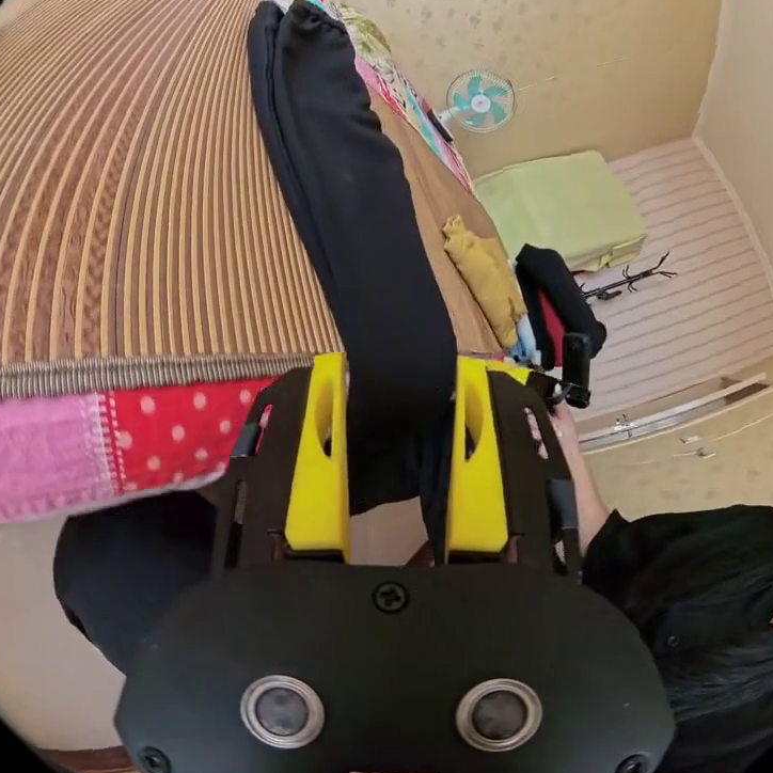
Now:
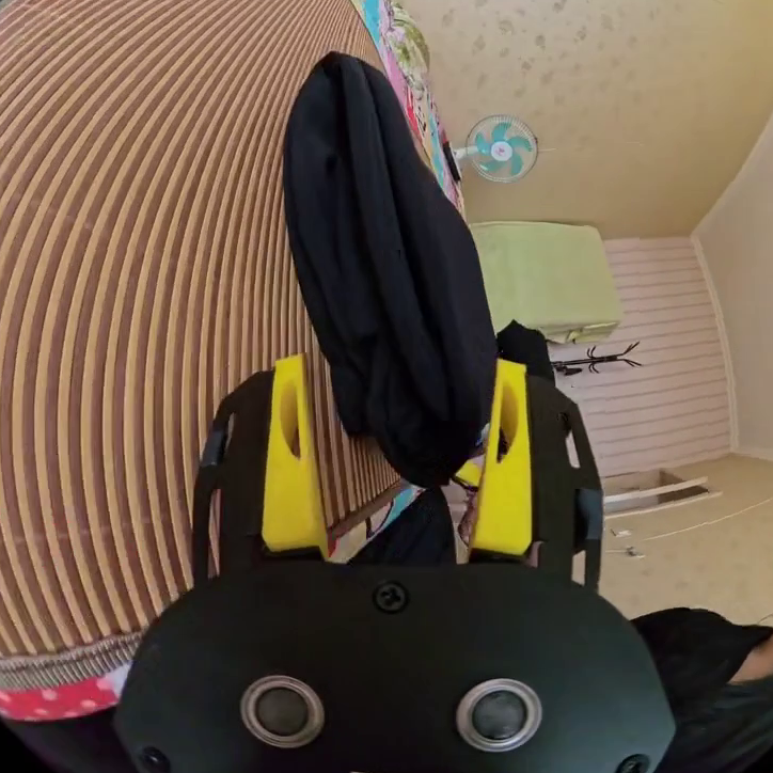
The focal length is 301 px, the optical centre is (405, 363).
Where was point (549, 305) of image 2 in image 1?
[573, 236]
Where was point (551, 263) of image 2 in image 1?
[563, 195]
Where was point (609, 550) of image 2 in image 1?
[679, 457]
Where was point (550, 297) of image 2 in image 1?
[571, 228]
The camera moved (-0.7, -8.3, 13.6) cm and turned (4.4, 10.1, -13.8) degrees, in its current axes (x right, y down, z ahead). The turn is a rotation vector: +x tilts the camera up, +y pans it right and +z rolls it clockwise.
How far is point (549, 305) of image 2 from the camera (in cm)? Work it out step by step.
In image 1: (573, 236)
Lens distortion: too large to triangulate
Depth ≈ 210.6 cm
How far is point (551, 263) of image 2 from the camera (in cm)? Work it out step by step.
In image 1: (563, 195)
Lens distortion: too large to triangulate
Depth ≈ 210.6 cm
